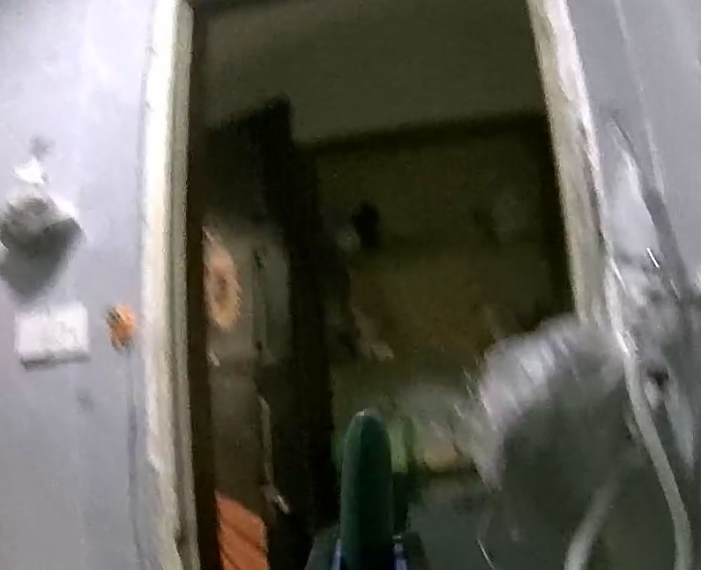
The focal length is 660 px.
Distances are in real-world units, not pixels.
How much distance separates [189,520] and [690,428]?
2.670ft

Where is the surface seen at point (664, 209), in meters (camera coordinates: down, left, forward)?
(-0.122, -0.445, 0.860)

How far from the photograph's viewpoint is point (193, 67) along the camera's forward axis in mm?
1247

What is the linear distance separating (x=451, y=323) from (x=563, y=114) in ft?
3.955

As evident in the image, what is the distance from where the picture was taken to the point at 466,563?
119.0cm

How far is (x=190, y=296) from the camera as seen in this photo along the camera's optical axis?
1.154 metres

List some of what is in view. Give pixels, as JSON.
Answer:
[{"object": "thin dark-green utensil", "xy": [367, 549]}]

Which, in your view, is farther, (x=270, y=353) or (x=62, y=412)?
(x=270, y=353)

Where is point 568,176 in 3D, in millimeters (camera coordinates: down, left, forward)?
(-176, -335, 975)

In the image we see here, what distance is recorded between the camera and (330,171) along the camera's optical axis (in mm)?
2320

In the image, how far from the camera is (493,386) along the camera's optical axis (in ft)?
2.541

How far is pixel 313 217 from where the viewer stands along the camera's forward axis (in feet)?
7.147

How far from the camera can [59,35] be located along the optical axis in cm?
125.5

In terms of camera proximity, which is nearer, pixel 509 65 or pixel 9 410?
pixel 9 410

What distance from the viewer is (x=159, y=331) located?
42.15 inches

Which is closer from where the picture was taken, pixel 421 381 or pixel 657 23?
pixel 657 23

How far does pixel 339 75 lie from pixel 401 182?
1.492 feet

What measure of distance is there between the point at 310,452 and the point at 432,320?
24.17 inches
